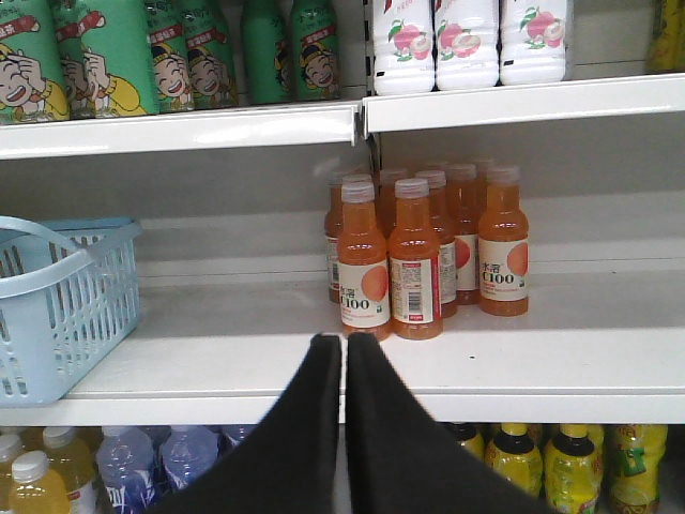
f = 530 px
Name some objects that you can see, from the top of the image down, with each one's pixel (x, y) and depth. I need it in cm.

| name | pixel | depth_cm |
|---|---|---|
| green bottle | [313, 23] | 70.6 |
| white bottle | [402, 29] | 52.0 |
| white bottle | [467, 31] | 51.6 |
| white bottle | [534, 33] | 50.9 |
| green bottle | [265, 47] | 72.9 |
| green bottle | [169, 53] | 59.5 |
| orange juice bottle | [385, 203] | 68.1 |
| orange juice bottle | [462, 208] | 71.6 |
| orange juice bottle | [444, 226] | 67.4 |
| orange juice bottle | [503, 228] | 67.5 |
| orange juice bottle | [413, 244] | 62.5 |
| orange juice bottle | [362, 247] | 62.8 |
| light blue plastic basket | [69, 290] | 58.2 |
| yellow bottle | [637, 451] | 68.2 |
| yellow bottle | [512, 453] | 63.3 |
| yellow bottle | [69, 456] | 70.7 |
| yellow bottle | [573, 475] | 61.9 |
| yellow bottle | [37, 488] | 65.8 |

